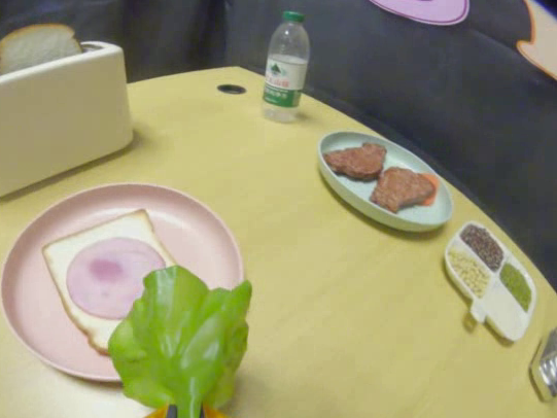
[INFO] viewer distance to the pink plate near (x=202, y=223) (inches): 12.0
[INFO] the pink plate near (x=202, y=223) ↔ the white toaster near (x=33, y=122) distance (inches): 8.7
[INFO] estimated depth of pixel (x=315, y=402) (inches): 8.9
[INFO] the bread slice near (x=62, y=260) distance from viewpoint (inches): 9.1
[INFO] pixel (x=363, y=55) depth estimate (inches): 24.7
